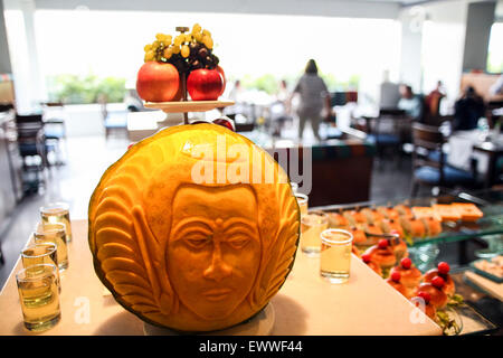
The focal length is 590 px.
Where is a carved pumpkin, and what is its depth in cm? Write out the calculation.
Pixel: (193, 229)
Edges: (91, 250), (296, 207)
Size in pixels = sqrt((296 - 91)**2 + (250 - 207)**2) = 209 px
Real size ~ 25.9 cm
Distance from the camera = focal length * real size / size in pixels = 590 * 25.9 / 209 = 73.1 cm
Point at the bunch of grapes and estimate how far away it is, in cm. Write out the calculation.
Pixel: (183, 50)
Edges: (144, 49), (211, 50)
Size in pixels = sqrt((211 - 144)**2 + (50 - 49)**2) = 67 px
Real size ~ 10.9 cm
Distance from the camera = focal length * real size / size in pixels = 590 * 10.9 / 67 = 96.0 cm
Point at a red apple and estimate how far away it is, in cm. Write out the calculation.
Pixel: (158, 82)
Edges: (136, 84), (179, 79)
Size in pixels = sqrt((179 - 136)**2 + (84 - 79)**2) = 43 px
Real size ~ 6.6 cm
Distance from the camera = focal length * real size / size in pixels = 590 * 6.6 / 43 = 90.6 cm
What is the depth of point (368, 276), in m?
0.94
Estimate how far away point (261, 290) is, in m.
0.76
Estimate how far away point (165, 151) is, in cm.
72.1
